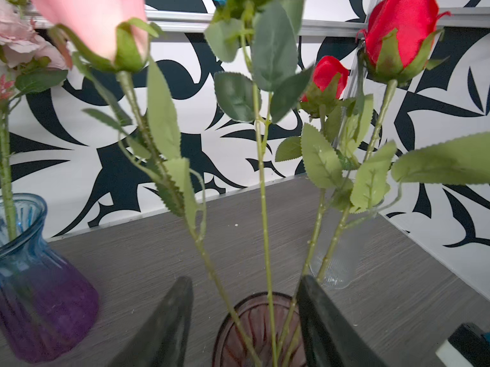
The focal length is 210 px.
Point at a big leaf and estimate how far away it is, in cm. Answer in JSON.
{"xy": [477, 158], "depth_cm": 12.1}
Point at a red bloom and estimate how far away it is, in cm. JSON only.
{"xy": [407, 12], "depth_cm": 14.7}
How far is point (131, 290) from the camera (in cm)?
40.1
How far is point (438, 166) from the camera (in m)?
0.135
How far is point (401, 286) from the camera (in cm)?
44.6
